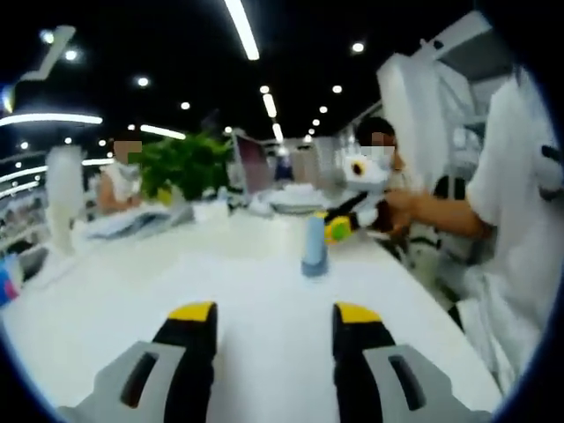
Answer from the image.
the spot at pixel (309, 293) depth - 17.5 centimetres
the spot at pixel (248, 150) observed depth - 67.8 centimetres
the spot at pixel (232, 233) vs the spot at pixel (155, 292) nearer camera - The spot at pixel (155, 292)
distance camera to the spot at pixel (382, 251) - 24.7 centimetres
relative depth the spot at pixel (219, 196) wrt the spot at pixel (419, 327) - 43.6 centimetres
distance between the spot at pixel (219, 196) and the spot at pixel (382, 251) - 45.6 centimetres
